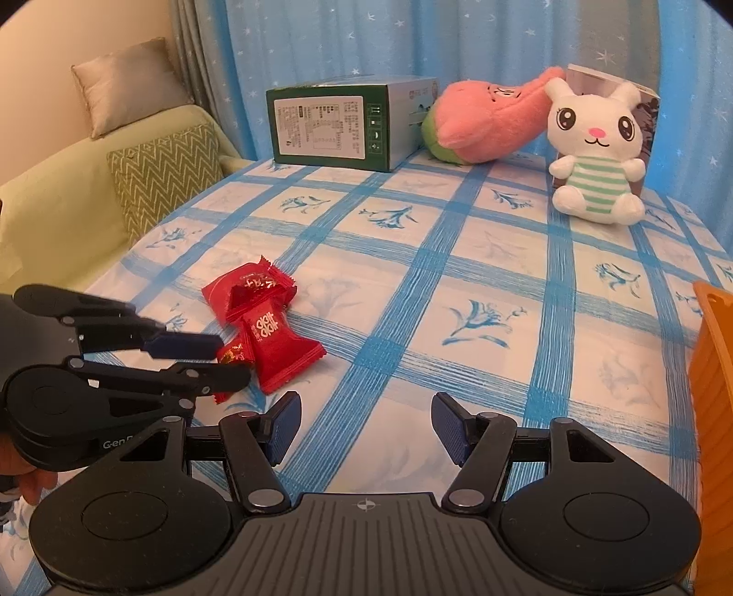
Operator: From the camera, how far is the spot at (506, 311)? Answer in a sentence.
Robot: I'd say 0.242 m.
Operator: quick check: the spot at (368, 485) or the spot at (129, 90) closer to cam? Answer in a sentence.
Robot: The spot at (368, 485) is nearer.
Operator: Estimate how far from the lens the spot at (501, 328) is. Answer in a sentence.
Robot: It's roughly 0.231 m from the lens.
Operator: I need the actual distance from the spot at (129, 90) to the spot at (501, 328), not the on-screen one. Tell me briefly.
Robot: Roughly 1.402 m in a straight line.
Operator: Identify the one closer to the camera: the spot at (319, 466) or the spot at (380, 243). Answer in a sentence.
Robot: The nearer one is the spot at (319, 466).
